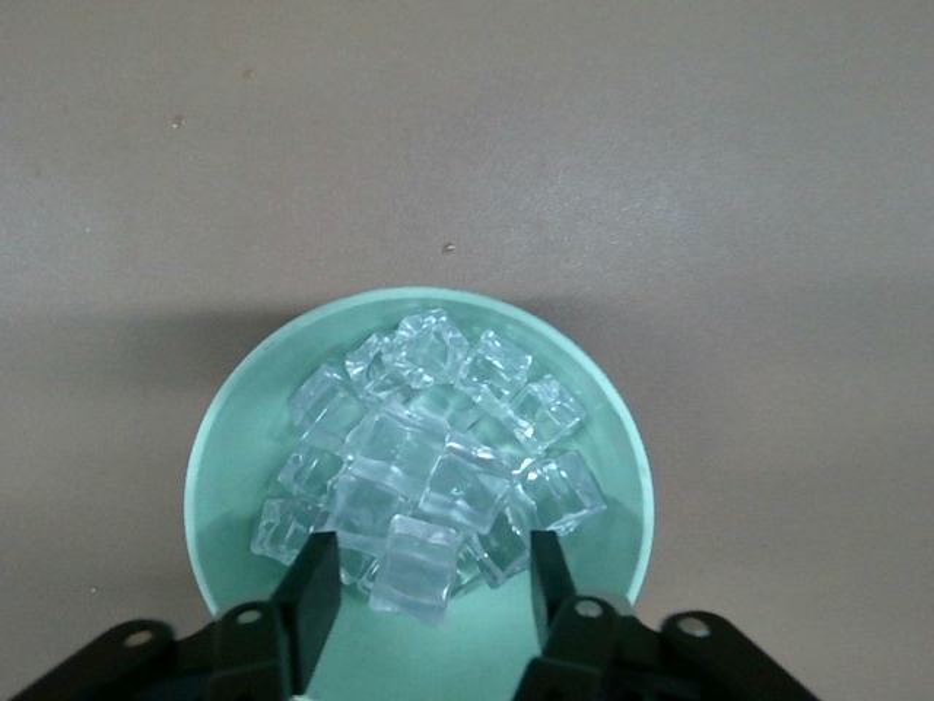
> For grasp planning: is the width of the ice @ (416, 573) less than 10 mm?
no
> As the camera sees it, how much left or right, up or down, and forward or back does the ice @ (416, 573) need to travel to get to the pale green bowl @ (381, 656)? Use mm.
12 mm to the left / 29 mm down / 2 mm forward
